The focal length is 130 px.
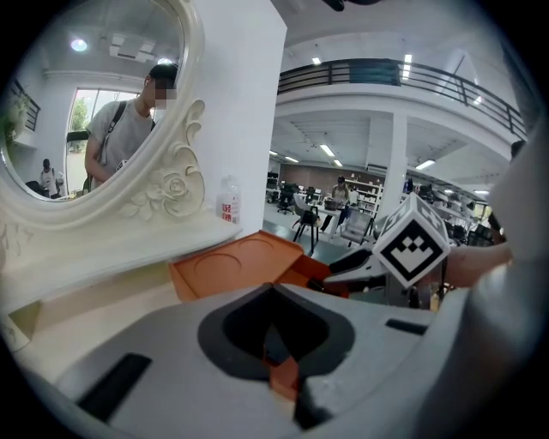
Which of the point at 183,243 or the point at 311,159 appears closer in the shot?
the point at 183,243

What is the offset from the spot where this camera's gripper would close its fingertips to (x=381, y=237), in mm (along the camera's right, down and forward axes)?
(123, -31, 18)

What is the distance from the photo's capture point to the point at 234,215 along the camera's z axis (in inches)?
16.98

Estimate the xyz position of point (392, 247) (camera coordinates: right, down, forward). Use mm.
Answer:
(129, 30, 109)

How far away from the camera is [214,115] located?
0.30m

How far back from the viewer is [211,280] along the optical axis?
178 mm

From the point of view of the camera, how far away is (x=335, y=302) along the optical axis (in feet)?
0.23

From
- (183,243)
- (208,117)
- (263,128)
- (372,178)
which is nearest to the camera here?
(183,243)

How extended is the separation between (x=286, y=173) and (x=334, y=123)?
8.640ft

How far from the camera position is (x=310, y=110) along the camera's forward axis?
1.98 metres

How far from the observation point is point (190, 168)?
28.6cm

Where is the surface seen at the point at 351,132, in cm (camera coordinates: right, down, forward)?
(203.0, -224.9, 267.5)

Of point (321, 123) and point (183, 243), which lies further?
point (321, 123)

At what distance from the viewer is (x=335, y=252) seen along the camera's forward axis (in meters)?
2.19

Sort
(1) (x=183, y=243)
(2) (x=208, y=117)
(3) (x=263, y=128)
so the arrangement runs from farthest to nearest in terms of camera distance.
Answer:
1. (3) (x=263, y=128)
2. (2) (x=208, y=117)
3. (1) (x=183, y=243)

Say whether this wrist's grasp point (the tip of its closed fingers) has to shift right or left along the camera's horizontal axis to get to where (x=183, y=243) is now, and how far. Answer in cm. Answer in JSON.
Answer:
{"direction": "left", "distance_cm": 18.3}

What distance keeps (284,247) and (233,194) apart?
0.24 meters

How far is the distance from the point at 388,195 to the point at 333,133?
2.54 metres

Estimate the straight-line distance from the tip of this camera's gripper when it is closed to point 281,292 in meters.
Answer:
0.02

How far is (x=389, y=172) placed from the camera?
1443 millimetres

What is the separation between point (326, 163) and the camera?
4.55 meters

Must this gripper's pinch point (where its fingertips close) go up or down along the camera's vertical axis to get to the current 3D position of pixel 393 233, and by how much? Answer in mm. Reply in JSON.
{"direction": "up", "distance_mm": 38}

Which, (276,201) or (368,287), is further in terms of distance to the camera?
(276,201)

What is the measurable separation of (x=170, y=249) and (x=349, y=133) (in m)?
4.09

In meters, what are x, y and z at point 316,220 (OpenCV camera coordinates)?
(0.645, 0.023, 1.867)

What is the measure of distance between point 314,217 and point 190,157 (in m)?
1.75

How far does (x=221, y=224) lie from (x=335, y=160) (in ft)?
17.17
